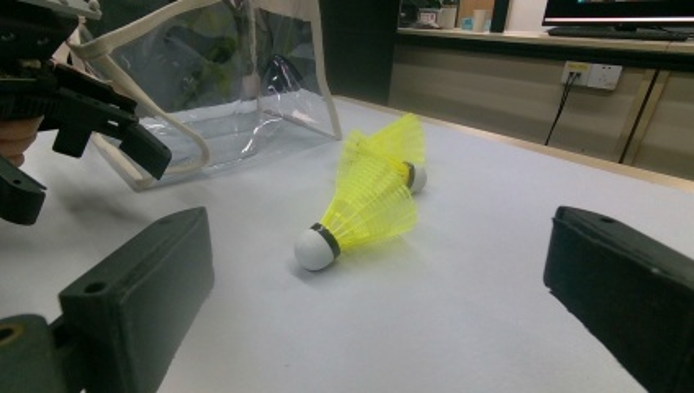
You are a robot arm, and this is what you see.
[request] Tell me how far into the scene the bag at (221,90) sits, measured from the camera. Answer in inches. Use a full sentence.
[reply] In camera coordinates, the bag at (221,90) has a depth of 13.5in.
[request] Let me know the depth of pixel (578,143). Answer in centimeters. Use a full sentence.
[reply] Pixel (578,143) lies at roughly 141.6cm from the camera.
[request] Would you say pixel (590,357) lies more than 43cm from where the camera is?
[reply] No.
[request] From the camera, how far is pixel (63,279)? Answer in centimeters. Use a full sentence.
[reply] Seen from the camera, pixel (63,279) lies at a depth of 22.1cm.
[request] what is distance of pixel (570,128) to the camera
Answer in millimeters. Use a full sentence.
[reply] The estimated depth of pixel (570,128) from the camera is 1415mm.
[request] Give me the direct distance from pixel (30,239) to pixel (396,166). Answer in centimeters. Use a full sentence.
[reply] Taking depth into account, pixel (30,239) and pixel (396,166) are 28.9cm apart.
